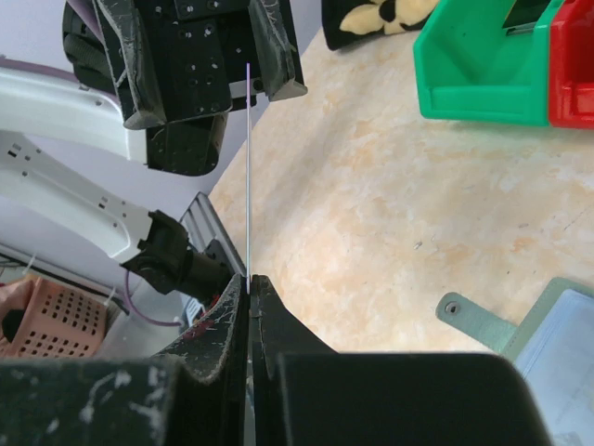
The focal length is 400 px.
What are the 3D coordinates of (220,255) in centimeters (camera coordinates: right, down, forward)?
(-12.2, 5.1, 63.0)

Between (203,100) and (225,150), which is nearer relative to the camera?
(203,100)

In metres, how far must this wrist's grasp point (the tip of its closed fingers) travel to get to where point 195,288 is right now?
0.429

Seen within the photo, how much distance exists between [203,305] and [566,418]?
1.498 feet

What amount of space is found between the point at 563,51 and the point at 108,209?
0.441 metres

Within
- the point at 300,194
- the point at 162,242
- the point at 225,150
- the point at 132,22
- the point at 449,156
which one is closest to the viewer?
the point at 132,22

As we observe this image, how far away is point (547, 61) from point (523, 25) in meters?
0.122

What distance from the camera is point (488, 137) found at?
0.360 m

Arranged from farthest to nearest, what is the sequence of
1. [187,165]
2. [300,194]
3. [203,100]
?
[300,194], [187,165], [203,100]

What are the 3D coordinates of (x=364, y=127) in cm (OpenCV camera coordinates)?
(8.2, -11.8, 50.6)

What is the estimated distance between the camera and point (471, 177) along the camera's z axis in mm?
355

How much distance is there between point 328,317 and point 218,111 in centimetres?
25.6

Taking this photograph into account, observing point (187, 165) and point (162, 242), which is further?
point (162, 242)

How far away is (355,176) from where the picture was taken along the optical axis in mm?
475

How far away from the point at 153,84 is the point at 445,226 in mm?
269

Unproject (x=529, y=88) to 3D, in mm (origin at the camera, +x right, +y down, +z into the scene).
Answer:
(162, -94, 294)

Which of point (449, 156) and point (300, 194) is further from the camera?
point (300, 194)

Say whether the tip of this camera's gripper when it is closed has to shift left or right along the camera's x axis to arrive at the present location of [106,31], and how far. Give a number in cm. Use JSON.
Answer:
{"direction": "left", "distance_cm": 8.3}

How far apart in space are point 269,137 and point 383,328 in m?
0.451

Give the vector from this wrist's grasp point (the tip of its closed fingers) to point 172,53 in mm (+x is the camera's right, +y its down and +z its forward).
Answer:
(-50, -111, 59)

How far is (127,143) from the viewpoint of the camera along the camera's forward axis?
0.337 m

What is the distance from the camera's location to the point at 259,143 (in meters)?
0.734

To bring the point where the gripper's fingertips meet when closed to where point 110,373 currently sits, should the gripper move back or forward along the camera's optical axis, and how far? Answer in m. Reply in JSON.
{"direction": "back", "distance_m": 0.116}

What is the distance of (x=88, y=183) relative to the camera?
1.462 feet

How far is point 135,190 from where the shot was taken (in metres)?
0.798

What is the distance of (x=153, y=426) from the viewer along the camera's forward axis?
30 millimetres

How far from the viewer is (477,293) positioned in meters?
0.304
